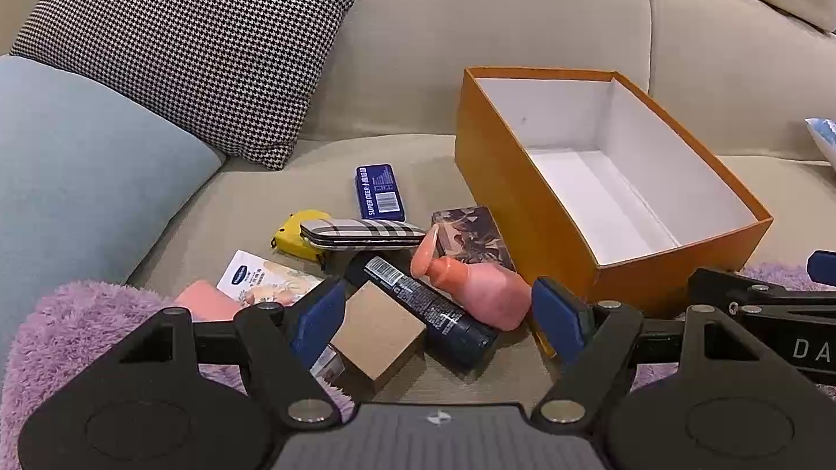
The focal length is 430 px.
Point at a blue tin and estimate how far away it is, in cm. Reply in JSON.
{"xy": [379, 192], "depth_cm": 42.4}
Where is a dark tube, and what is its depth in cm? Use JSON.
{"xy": [431, 309], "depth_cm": 30.7}
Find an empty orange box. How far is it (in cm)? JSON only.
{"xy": [517, 190], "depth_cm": 34.4}
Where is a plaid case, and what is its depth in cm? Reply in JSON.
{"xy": [362, 232], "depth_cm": 32.6}
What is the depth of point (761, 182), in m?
0.537
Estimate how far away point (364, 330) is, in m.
0.273
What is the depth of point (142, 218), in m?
0.316
